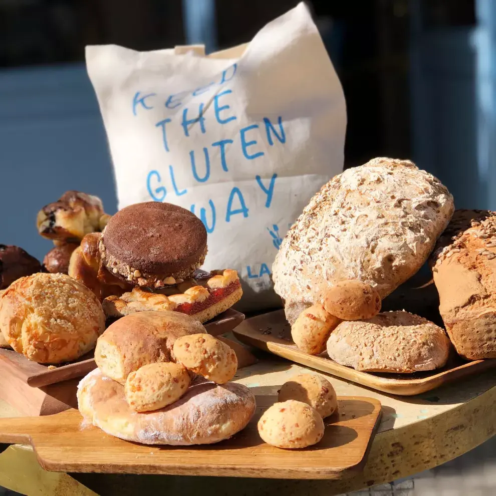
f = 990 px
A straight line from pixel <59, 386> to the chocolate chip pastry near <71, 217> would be 10.4 inches long.
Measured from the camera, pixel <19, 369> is 36.6 inches away.
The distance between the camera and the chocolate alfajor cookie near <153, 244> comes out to 39.7 inches.
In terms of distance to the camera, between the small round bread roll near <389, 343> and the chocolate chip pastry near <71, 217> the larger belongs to the chocolate chip pastry.
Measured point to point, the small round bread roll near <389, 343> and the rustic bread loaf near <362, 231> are 5.5 inches apart.
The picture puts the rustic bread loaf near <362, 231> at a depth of 40.1 inches.
